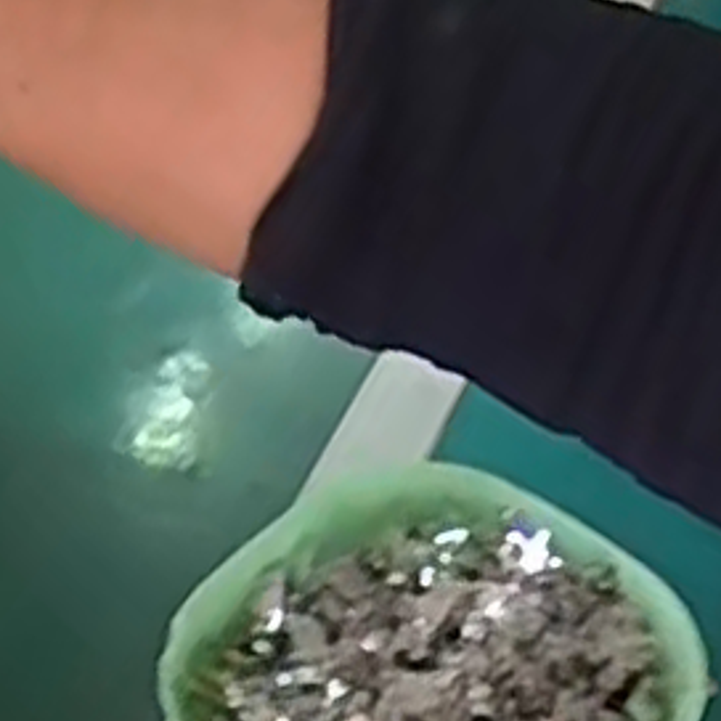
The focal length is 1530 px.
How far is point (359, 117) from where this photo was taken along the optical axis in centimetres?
25.1

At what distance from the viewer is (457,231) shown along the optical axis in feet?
0.837

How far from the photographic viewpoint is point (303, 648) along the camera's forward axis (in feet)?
1.567

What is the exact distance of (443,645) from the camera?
469 mm

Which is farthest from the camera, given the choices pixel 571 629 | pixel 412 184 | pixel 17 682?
pixel 17 682

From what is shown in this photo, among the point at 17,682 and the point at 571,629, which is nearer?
the point at 571,629

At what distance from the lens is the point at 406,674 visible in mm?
462

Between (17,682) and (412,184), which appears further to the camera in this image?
(17,682)

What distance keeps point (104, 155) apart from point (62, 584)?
0.441m

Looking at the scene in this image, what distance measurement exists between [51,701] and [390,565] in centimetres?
25.8

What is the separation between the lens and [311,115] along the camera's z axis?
0.863 feet

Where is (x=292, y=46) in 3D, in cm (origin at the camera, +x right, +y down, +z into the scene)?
(-1.2, -5.5, 26.6)

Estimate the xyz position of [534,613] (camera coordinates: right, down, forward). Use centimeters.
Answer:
(5.3, 7.6, 47.9)

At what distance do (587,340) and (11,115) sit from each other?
11.5 cm

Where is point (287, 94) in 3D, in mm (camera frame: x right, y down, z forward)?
(-13, -46, 264)

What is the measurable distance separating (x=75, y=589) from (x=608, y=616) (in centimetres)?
29.4

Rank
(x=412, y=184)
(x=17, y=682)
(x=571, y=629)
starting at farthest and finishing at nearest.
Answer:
1. (x=17, y=682)
2. (x=571, y=629)
3. (x=412, y=184)

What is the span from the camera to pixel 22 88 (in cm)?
28.3

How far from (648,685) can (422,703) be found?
0.071m

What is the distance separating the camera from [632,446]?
27.2cm

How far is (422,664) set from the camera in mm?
466

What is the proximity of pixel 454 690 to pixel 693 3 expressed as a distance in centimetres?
47.7
